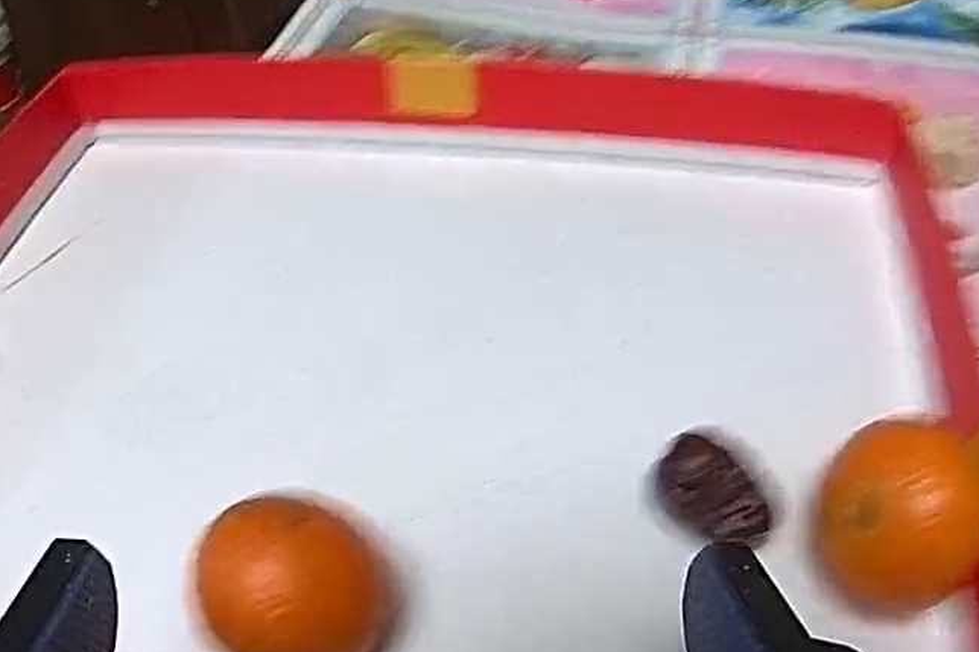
1. In a horizontally flipped, selfie-style version of this photo, is the dark date on the left or right?
left
2. Turned upside down by a half turn, would the image show the red-rimmed white tray seen at 654,102 in its right half?
no
